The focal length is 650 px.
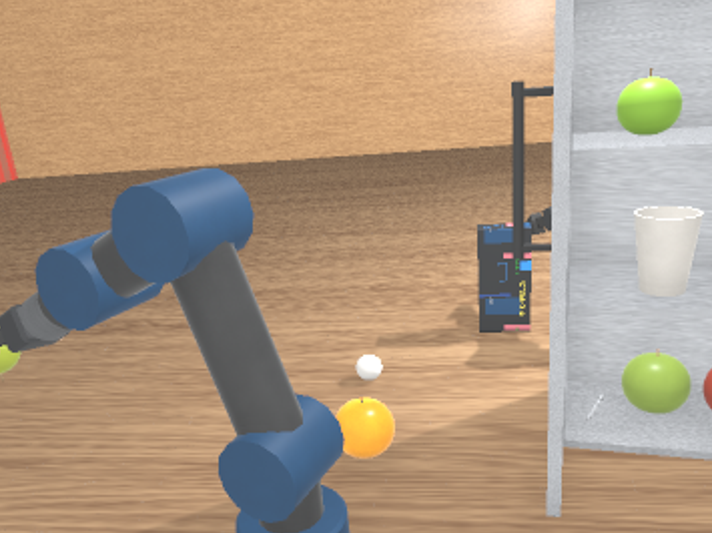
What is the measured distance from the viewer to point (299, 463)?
1.908ft

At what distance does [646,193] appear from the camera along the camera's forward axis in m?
0.828

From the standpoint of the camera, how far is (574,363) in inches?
36.17

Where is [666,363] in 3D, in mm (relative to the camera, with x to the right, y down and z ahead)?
(386, 122, 799)

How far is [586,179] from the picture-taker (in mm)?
844

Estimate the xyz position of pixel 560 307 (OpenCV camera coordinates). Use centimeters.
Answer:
(18.8, 3.9, 59.5)

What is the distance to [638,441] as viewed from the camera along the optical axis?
2.512ft

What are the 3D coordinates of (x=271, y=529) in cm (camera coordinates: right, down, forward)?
(-8.2, 25.9, 62.1)

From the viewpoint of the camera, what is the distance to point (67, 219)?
2629mm

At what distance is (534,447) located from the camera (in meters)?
0.788

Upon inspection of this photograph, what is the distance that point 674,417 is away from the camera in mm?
811

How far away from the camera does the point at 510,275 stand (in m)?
1.113
